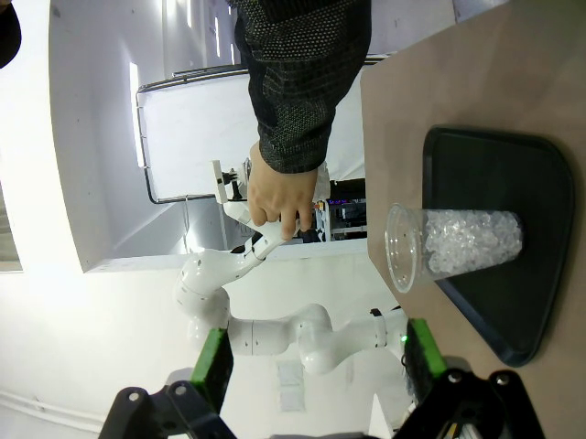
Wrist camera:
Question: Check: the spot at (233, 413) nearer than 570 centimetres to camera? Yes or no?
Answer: Yes.

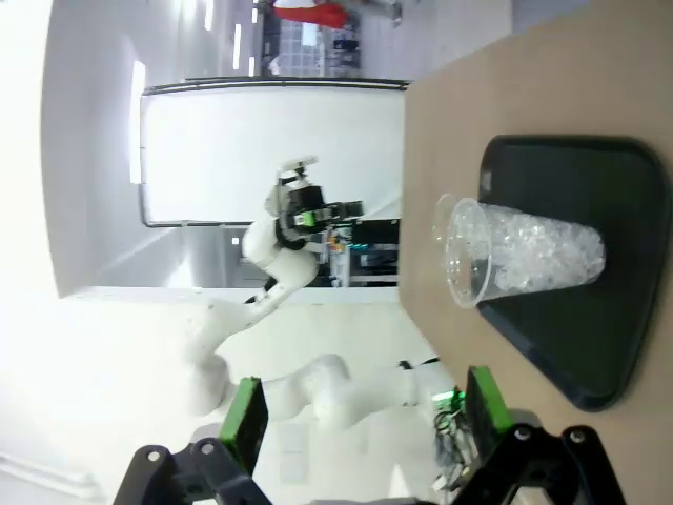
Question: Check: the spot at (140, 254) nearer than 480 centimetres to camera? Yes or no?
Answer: Yes.

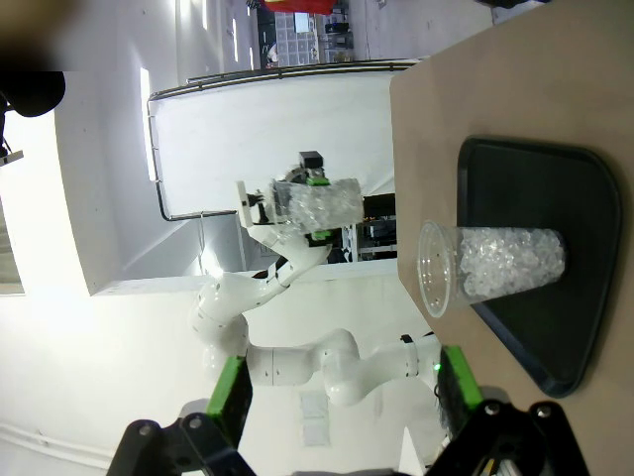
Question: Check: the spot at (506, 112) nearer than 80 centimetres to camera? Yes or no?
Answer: Yes.

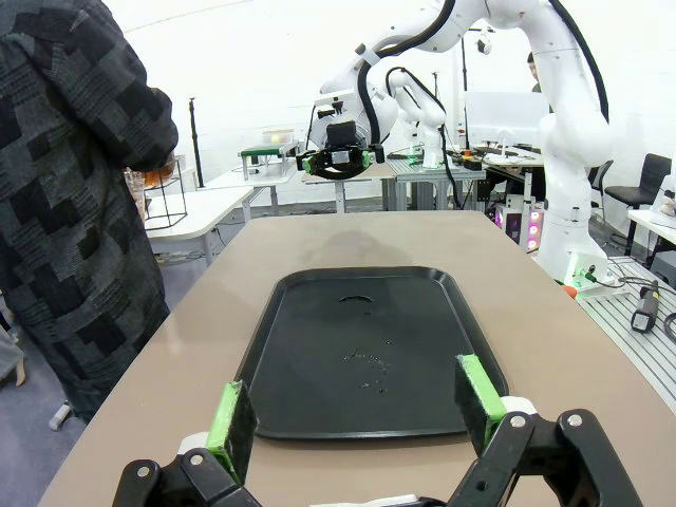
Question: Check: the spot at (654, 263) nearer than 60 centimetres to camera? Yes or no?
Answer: No.

